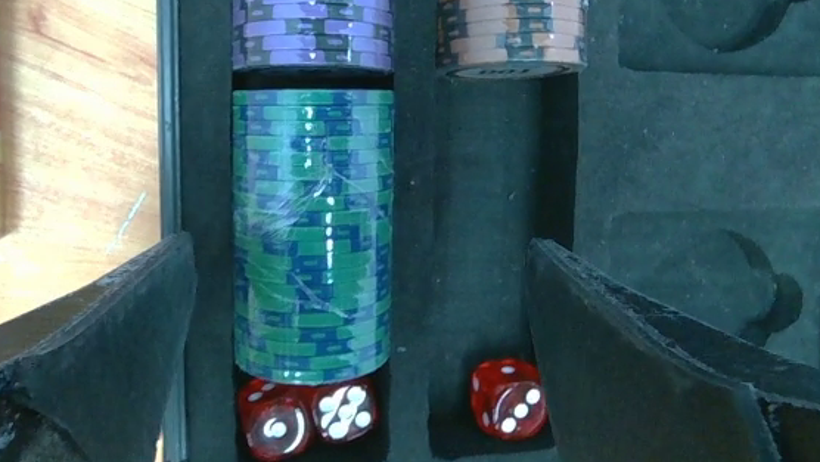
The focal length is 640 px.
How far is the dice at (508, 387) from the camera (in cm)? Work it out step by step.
Actual size: about 2.2 cm
Edges: (508, 359), (508, 440)
Size in pixels = 440 - 359 = 81 px
Depth = focal length * actual size / size in pixels = 640 * 2.2 / 81 = 17.4 cm
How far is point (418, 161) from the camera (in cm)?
16.4
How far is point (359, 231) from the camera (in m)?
0.148
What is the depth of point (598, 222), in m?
0.176
